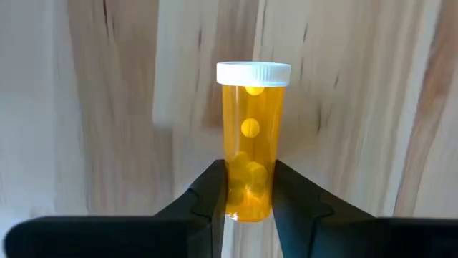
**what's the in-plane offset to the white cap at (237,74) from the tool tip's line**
left by 0.3 inches, up by 1.8 inches

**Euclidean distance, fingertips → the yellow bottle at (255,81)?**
about 1.8 inches

